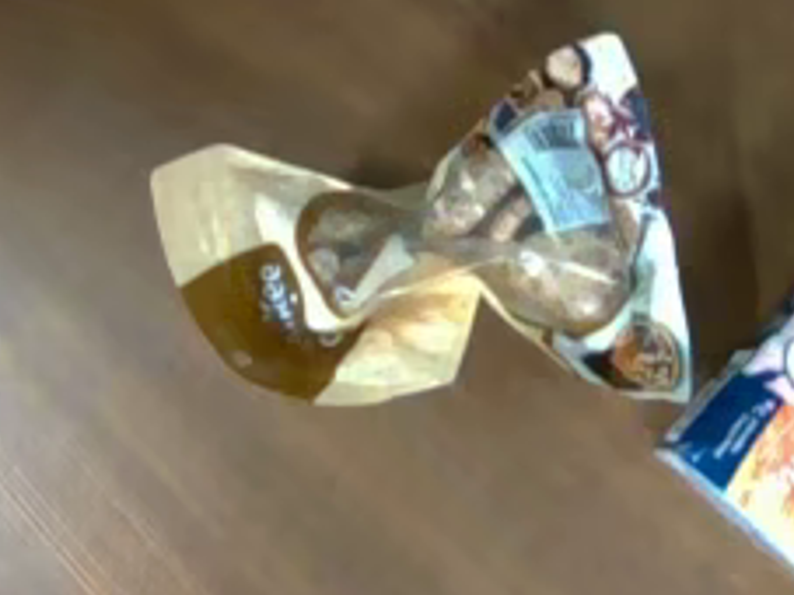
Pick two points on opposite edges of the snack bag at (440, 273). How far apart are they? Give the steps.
Physical span ~ 18.0 cm
Opposite edges: (212, 339), (662, 211)
Span in pixels = sqrt((662 - 212)**2 + (339 - 211)**2) = 468 px
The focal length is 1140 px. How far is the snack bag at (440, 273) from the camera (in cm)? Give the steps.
Depth = focal length * physical span / span in pixels = 1140 * 18.0 / 468 = 43.8 cm
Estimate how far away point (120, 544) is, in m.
0.478
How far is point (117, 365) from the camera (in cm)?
49.5
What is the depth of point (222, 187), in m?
0.444
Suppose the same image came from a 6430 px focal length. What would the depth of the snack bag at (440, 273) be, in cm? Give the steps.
Depth = focal length * physical span / span in pixels = 6430 * 18.0 / 468 = 247.3 cm
